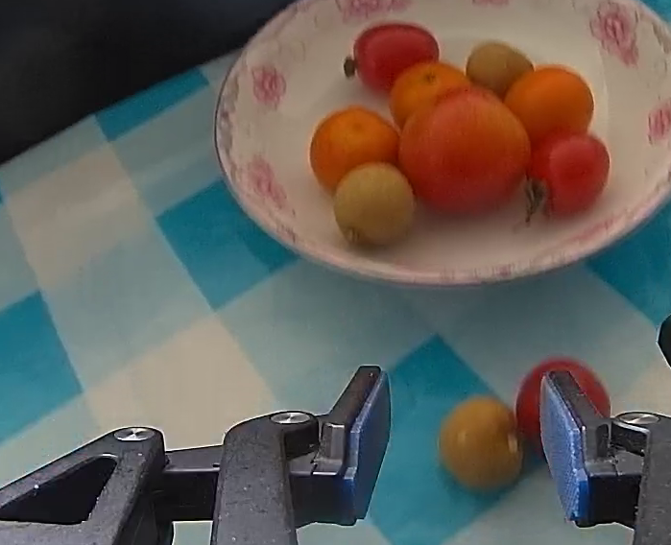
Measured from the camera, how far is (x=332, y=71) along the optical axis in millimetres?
304

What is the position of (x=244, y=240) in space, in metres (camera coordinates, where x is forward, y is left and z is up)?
(0.274, 0.035, 0.012)

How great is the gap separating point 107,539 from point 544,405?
0.088 meters

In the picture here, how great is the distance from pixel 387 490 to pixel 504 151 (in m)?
0.115

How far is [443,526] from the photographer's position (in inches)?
7.81

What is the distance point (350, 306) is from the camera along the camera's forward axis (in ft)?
0.814

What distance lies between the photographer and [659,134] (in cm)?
23.9

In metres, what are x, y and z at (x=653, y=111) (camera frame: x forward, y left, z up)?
(0.248, -0.120, 0.061)

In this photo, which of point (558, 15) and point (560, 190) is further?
point (558, 15)

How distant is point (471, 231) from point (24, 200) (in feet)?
0.658

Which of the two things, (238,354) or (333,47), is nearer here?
(238,354)

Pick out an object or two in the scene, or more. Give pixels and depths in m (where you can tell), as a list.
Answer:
- yellow fruit (479, 441): 0.191 m
- red tomato (582, 374)
- bowl (650, 187): 0.220 m
- checked cloth (21, 301): 0.272 m

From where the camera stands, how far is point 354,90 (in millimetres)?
299

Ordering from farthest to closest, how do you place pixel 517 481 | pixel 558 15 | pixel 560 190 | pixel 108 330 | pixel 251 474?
pixel 558 15
pixel 108 330
pixel 560 190
pixel 517 481
pixel 251 474

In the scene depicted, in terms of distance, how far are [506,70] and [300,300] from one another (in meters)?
0.117

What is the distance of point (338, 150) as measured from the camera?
0.813ft

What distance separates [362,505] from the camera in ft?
0.365

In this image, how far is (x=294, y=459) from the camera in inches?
4.30
